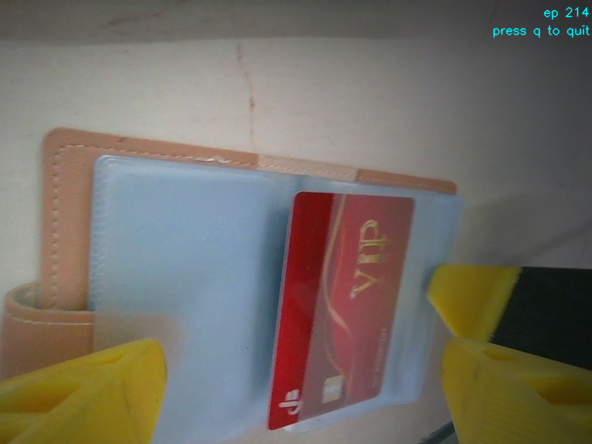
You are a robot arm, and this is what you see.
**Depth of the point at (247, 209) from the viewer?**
The point at (247, 209) lies at roughly 120 millimeters from the camera.

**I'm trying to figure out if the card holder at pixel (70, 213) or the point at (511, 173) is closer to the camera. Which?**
Measured from the camera, the closer of the card holder at pixel (70, 213) and the point at (511, 173) is the card holder at pixel (70, 213).

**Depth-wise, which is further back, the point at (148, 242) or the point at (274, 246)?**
For the point at (148, 242) versus the point at (274, 246), the deeper object is the point at (274, 246).

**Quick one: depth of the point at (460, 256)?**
The point at (460, 256) is at a depth of 190 millimeters.

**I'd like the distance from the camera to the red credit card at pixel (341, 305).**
The range from the camera to the red credit card at pixel (341, 305) is 131 millimeters.

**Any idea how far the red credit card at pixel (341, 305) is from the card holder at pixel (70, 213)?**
From the red credit card at pixel (341, 305) to the card holder at pixel (70, 213) it is 90 millimeters.

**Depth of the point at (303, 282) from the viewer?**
The range from the camera to the point at (303, 282) is 120 millimeters.

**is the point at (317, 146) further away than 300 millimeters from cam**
No.

